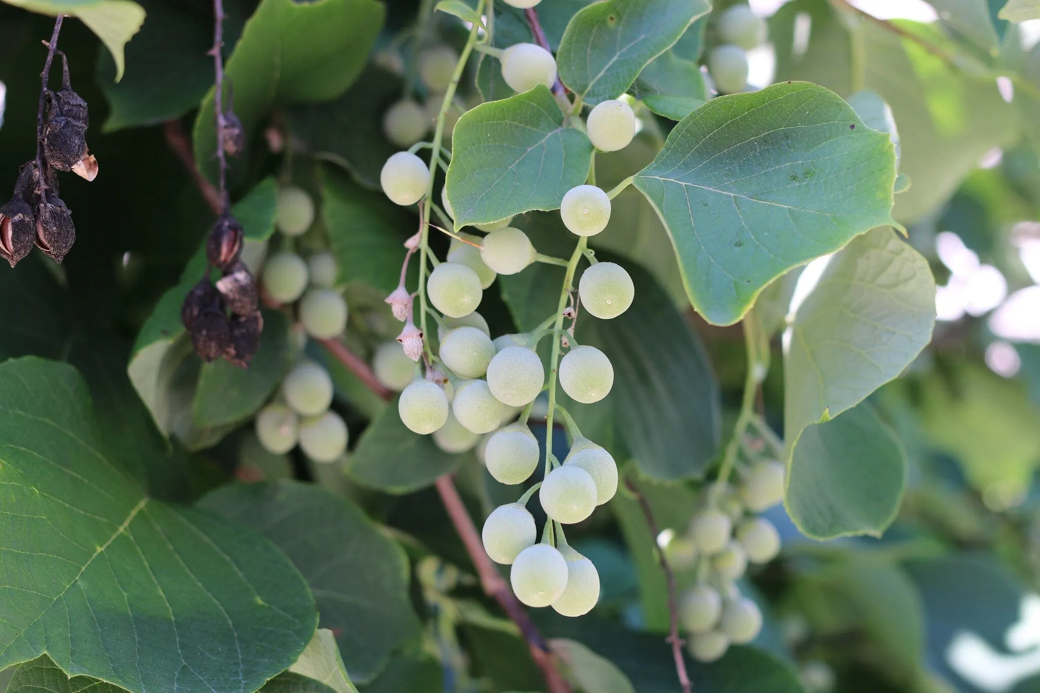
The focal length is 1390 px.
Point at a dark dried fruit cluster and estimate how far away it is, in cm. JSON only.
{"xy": [225, 300], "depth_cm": 37.2}
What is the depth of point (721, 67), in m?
0.46
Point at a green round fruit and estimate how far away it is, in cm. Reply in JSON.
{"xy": [577, 585], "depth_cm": 32.6}
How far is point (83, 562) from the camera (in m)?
0.36
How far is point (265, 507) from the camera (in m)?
0.44
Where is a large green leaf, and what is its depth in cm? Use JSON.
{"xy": [766, 190], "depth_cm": 32.4}
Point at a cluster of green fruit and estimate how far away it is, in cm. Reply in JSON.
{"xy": [314, 322], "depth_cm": 43.0}
